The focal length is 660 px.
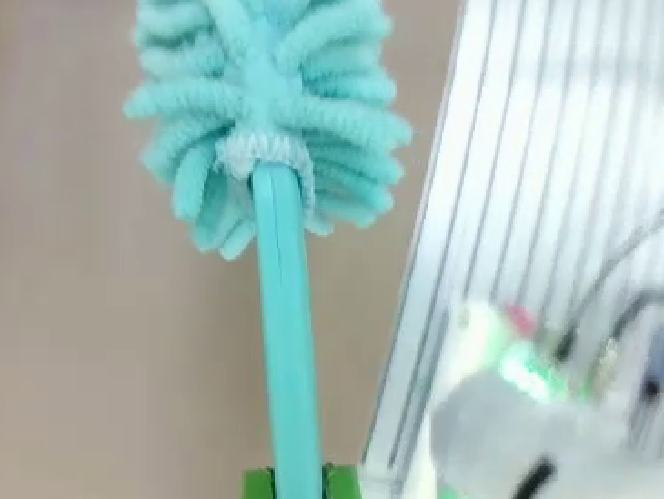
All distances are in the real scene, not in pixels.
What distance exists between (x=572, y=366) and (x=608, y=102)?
271 mm

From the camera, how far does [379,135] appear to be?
14.4 centimetres

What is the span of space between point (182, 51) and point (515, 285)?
54.9 centimetres

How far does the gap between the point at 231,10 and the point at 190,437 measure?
1.299ft

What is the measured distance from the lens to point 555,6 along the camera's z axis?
62.1cm

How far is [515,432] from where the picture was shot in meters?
0.53

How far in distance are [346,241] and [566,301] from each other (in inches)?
11.56

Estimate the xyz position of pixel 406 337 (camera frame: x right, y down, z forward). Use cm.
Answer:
(7.2, 8.3, 62.7)

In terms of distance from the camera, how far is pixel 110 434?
1.504ft

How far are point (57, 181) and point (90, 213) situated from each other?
0.109 feet

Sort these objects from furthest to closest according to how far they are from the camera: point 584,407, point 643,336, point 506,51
point 643,336 → point 506,51 → point 584,407

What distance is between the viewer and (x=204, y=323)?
462 mm

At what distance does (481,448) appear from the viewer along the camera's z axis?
549mm

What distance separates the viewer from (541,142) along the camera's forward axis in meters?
0.63

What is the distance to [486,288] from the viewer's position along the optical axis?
0.63 metres

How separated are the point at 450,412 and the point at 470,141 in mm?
259

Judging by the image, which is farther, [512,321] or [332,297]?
[512,321]

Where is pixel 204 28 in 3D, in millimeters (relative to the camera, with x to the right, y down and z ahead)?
(-27, -49, 139)

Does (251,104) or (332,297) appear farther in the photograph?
(332,297)

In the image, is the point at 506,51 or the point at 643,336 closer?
the point at 506,51

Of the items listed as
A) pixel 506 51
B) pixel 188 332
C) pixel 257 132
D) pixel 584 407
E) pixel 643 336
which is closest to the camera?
pixel 257 132

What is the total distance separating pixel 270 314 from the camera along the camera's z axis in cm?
12.9

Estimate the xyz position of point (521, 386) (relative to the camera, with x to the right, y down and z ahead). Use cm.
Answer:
(17.5, 12.2, 58.1)
